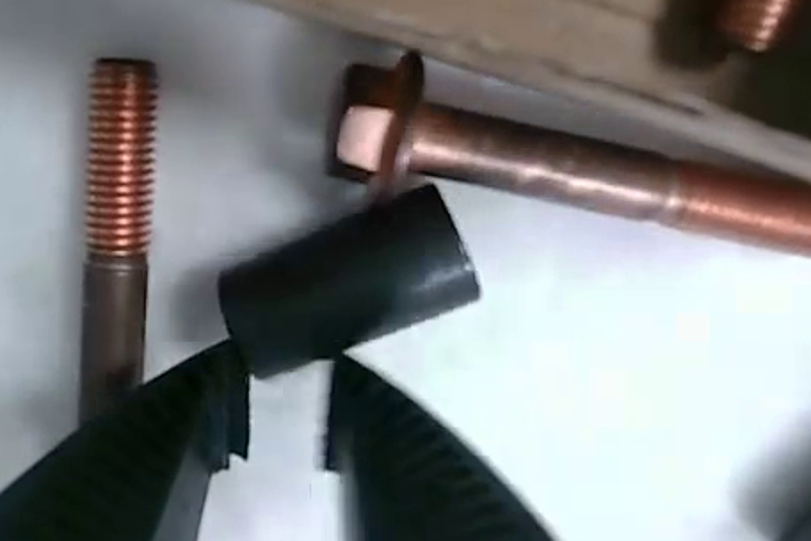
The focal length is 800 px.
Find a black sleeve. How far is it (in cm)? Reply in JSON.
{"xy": [351, 278], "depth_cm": 11.6}
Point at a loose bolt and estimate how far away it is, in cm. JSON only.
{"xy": [118, 212], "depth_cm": 11.6}
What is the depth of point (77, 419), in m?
0.136
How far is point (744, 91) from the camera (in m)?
0.113
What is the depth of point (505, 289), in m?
0.126
